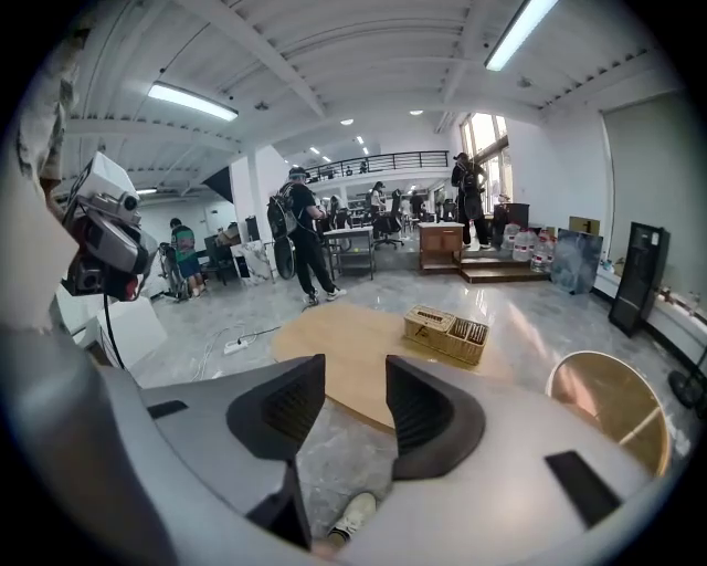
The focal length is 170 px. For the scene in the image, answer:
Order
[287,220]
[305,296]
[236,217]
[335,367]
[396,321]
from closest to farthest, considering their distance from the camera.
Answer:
[335,367]
[396,321]
[287,220]
[305,296]
[236,217]

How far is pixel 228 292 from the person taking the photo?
9.473 feet

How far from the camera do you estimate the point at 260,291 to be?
2.79 m

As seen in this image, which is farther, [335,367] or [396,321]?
[396,321]

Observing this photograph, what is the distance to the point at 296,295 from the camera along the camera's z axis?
2.48m

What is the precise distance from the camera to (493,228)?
315.8 cm

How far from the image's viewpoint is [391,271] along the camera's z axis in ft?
9.95

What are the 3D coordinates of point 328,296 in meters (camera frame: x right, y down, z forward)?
(-0.359, 0.276, 2.244)

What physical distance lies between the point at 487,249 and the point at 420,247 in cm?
154.8

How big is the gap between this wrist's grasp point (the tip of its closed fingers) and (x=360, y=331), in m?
0.73

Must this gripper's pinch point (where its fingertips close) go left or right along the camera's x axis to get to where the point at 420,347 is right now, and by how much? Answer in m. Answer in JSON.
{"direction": "right", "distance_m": 0.283}

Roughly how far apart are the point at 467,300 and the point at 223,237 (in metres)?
5.13

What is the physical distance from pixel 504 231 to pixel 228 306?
203.79 inches

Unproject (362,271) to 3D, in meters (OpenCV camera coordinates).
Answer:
(0.145, -0.095, 3.070)

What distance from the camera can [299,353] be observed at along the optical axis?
692 mm

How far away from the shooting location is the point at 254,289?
292.3 centimetres

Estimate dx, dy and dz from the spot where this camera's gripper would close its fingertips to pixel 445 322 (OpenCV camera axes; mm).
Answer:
(367, 129, 499)

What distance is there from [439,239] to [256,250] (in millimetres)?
3350

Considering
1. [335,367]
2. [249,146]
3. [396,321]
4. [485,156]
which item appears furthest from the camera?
[485,156]

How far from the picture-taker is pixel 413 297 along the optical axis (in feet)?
6.62

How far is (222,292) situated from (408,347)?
12.256 ft

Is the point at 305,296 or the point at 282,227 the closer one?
the point at 282,227

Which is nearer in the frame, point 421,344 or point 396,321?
point 421,344

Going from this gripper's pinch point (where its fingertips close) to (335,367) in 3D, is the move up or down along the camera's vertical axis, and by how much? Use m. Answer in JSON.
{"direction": "down", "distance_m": 0.304}

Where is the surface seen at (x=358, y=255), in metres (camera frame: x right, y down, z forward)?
(0.061, -0.368, 2.963)

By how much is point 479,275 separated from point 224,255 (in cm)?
549.9

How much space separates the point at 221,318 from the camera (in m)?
1.95
